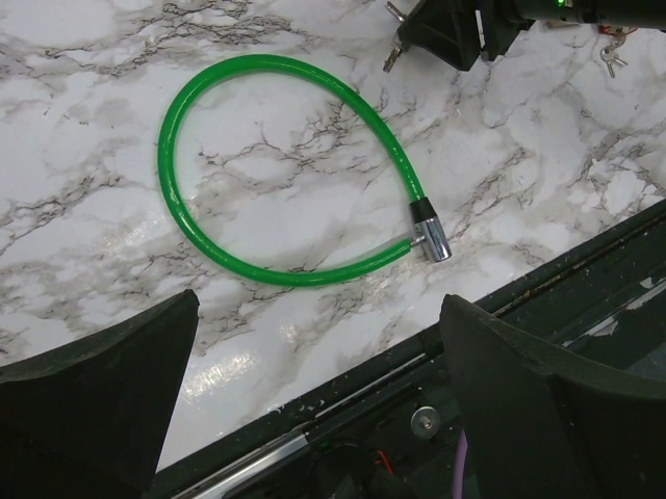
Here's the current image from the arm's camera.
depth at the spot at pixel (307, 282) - 33.8 centimeters
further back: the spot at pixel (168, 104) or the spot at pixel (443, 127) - The spot at pixel (443, 127)
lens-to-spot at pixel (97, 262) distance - 31.1 centimeters
